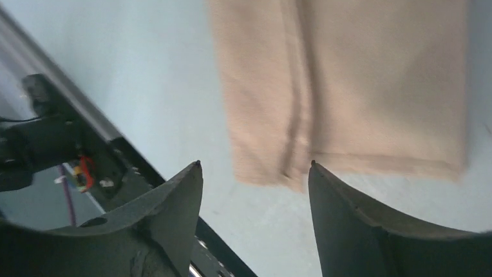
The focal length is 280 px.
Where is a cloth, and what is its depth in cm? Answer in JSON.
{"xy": [340, 51], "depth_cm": 18.6}
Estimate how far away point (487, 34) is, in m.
0.148
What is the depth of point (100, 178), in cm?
36.9
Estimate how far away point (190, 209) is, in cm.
12.0
